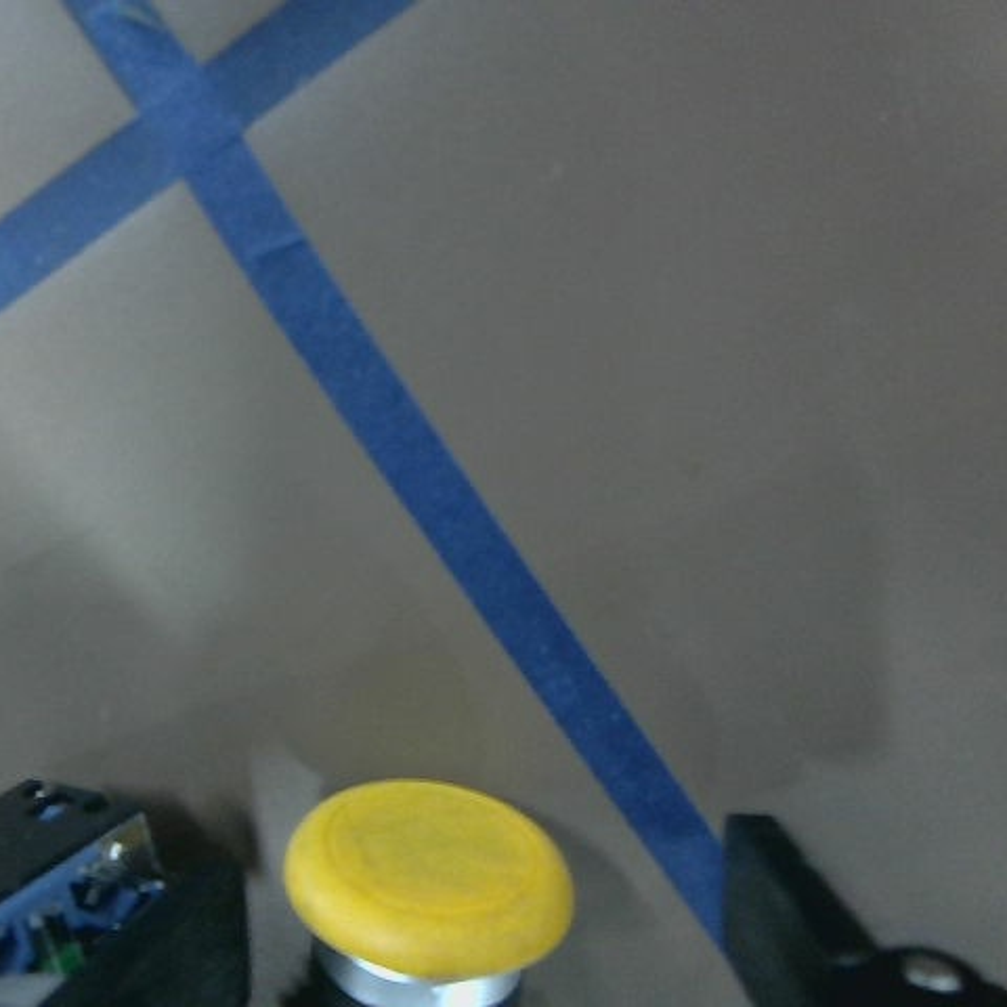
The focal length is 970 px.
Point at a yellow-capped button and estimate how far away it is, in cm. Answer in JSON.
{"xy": [424, 880], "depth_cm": 12.8}
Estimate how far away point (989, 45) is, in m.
0.132
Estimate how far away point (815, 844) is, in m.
0.153
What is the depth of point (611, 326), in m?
0.140
